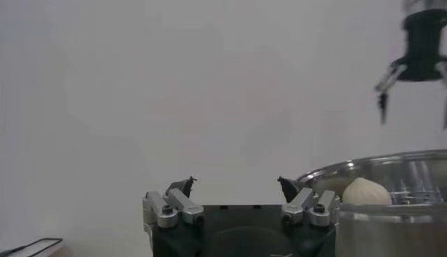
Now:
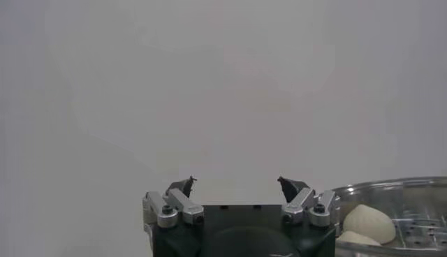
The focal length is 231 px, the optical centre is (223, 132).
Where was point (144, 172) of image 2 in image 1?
[148, 150]
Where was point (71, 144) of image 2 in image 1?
[75, 122]
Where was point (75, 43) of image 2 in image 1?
[75, 21]
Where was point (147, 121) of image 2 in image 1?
[149, 100]
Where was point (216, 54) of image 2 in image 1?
[218, 32]
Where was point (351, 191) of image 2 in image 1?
[351, 165]
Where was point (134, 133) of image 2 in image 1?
[137, 112]
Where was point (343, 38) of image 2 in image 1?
[347, 16]
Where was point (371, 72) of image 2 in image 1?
[374, 50]
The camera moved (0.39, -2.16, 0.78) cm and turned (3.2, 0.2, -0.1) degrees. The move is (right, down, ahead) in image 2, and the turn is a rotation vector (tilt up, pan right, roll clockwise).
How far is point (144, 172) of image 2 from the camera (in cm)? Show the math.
Same point in image 1: (148, 150)
Lens distortion: small
Without the rotation = (148, 150) rotated by (-3.2, -0.2, 0.1) degrees = (147, 163)
Shift in y = 163 - 172 = -9 px, too small to triangulate
Estimated depth ~ 58.9 cm
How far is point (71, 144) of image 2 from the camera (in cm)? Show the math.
Same point in image 1: (75, 122)
Lens distortion: small
Without the rotation = (75, 122) rotated by (-3.2, -0.2, 0.1) degrees = (74, 135)
Shift in y = 135 - 144 = -9 px, too small to triangulate
Estimated depth ~ 57.3 cm
